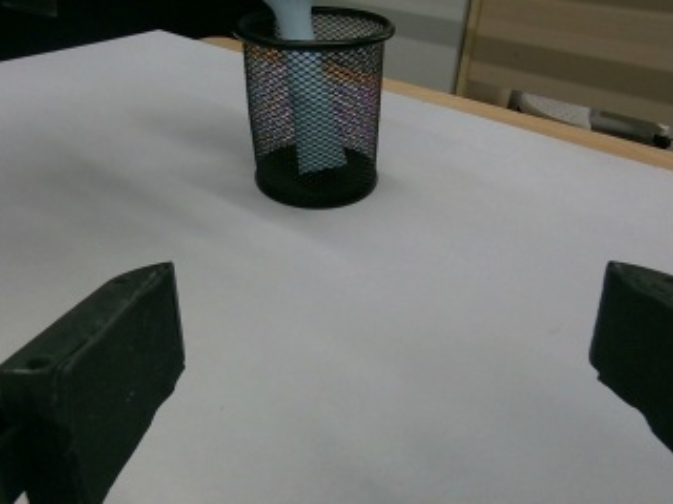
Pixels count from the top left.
What's the z-distance of pixel 409,385 from the camera?
18.5 cm or so.

Please compute the straight-line distance between pixel 169,414 and the brush handle at 310,120.
roughly 16.7 cm

Estimate the distance that separates pixel 291,383 and pixel 409,385.
It comes to 4.8 cm.

In terms of distance to the camera, which is greater: the brush handle at 310,120 or pixel 524,137?
That would be pixel 524,137.

Tell me if pixel 169,414 is nearer to the camera than 37 cm. Answer yes or no.
yes

Tell me how far it is between pixel 127,66 and pixel 524,137.
roughly 41.5 cm

I'd like the distance from the camera to pixel 291,383.
18.5 cm or so.

